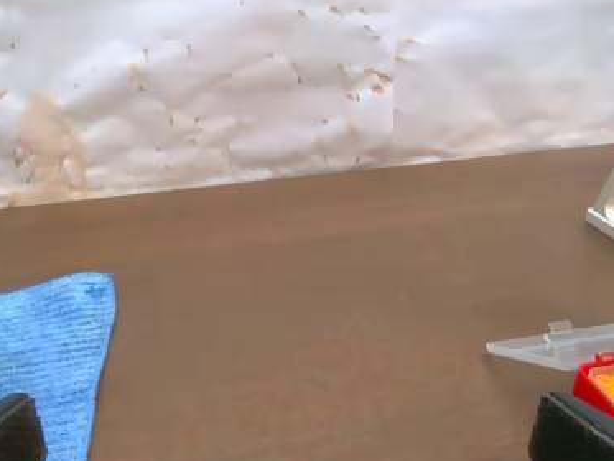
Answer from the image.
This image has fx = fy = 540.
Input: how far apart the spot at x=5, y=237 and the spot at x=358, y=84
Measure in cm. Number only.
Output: 40.8
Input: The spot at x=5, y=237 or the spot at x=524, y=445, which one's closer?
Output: spot at x=524, y=445
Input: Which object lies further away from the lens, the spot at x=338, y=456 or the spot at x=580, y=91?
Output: spot at x=580, y=91
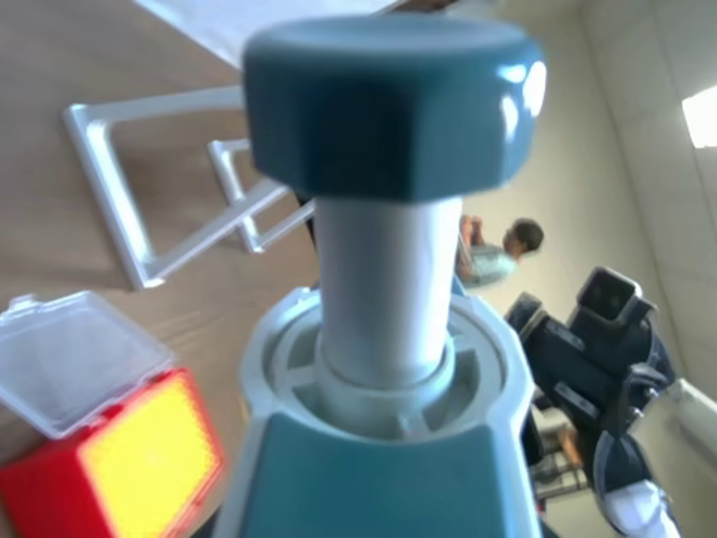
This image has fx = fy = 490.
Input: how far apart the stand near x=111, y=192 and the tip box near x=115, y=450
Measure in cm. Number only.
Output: 23.7
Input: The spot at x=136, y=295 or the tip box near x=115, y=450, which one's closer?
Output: tip box near x=115, y=450
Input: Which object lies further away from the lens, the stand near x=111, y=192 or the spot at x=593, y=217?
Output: spot at x=593, y=217
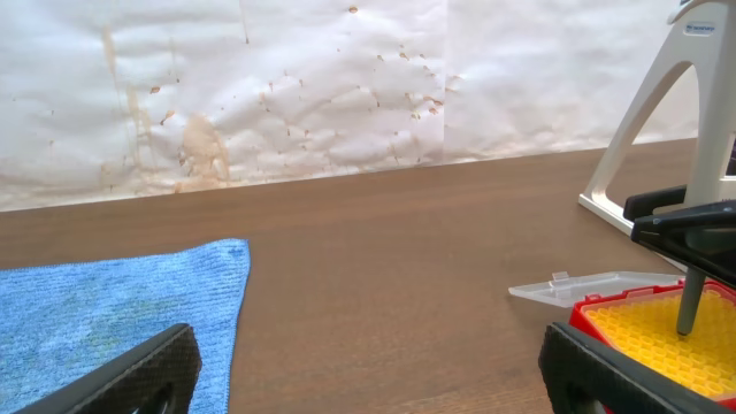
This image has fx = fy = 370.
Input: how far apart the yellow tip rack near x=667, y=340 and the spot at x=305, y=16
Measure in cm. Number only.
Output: 53.3
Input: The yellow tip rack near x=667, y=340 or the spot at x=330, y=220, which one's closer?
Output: yellow tip rack near x=667, y=340
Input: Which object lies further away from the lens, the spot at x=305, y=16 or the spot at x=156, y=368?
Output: spot at x=305, y=16
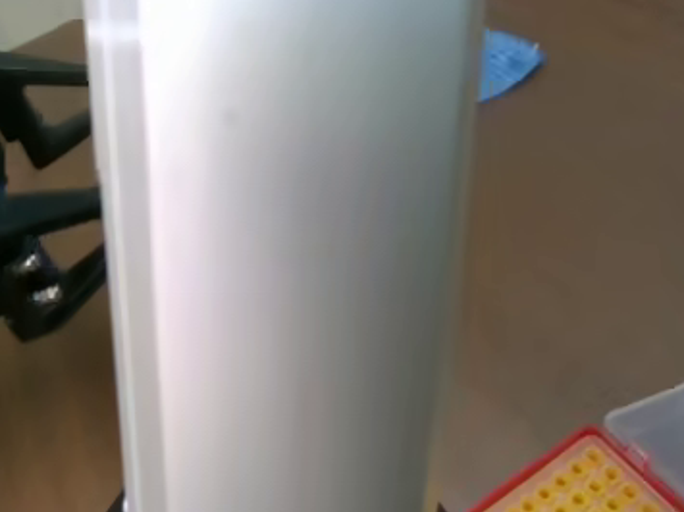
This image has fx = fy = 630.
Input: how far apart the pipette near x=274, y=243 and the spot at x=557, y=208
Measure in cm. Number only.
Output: 43.6
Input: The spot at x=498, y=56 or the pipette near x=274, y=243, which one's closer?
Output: pipette near x=274, y=243
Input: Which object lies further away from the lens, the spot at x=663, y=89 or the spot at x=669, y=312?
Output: spot at x=663, y=89
